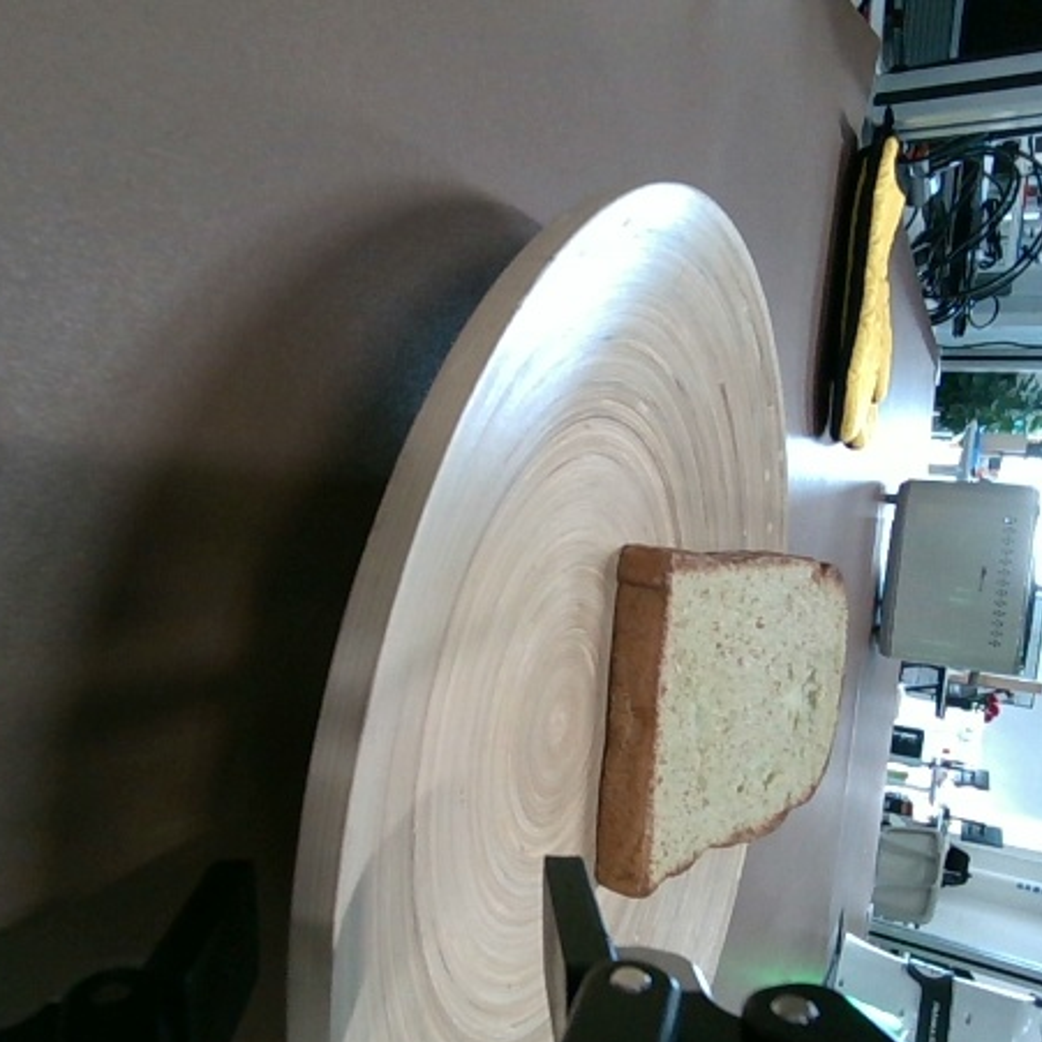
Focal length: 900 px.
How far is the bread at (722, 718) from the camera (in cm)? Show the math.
True size ≈ 10.6 cm
Edge pixels: (712, 848), (736, 553)
Apparent size = √((736 - 712)² + (848 - 553)²) = 296 px
Depth = focal length × true size / apparent size = 900 × 10.6 / 296 = 32.2 cm
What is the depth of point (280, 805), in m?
0.181
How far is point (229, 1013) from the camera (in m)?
0.142
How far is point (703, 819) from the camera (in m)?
0.312
